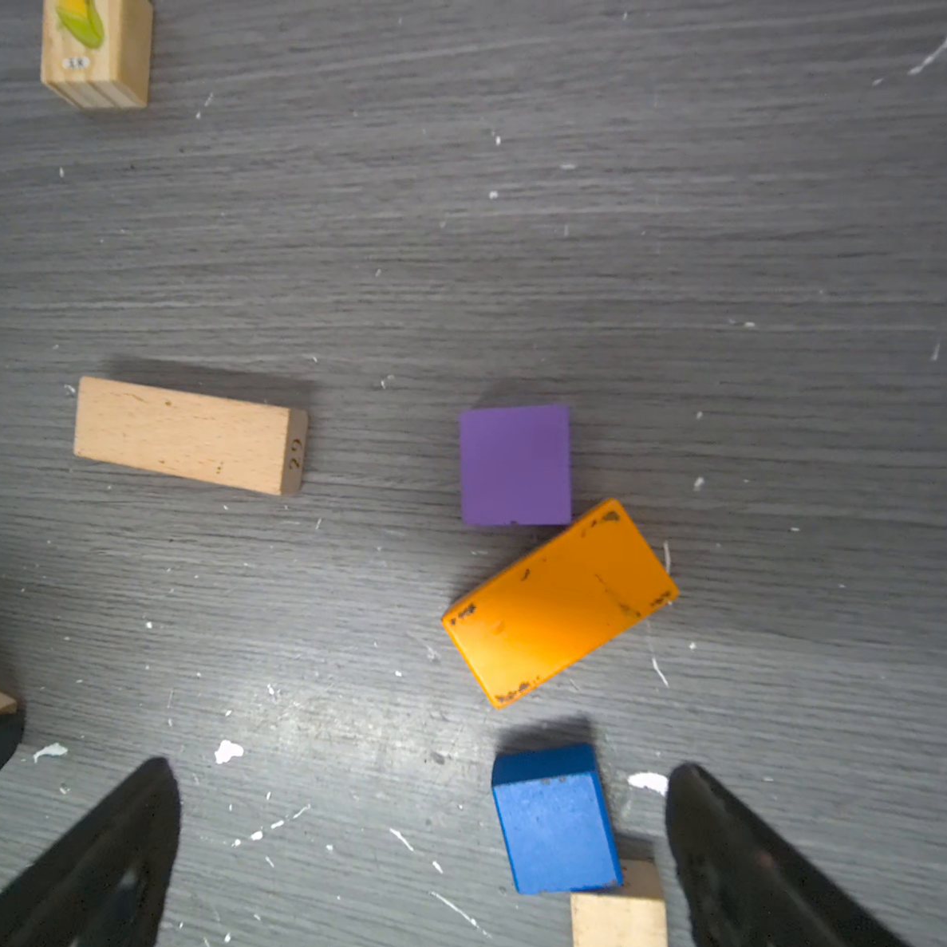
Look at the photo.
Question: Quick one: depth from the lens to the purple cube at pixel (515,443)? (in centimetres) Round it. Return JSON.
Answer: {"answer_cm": 14}

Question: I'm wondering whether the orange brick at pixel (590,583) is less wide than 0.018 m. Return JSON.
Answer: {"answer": false}

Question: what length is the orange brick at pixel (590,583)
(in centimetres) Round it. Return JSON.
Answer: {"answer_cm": 6}

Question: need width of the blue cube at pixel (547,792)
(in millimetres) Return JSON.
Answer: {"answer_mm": 29}

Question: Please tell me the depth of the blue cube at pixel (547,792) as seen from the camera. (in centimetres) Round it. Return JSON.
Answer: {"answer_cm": 15}

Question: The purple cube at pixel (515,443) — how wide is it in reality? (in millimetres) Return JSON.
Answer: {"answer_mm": 29}

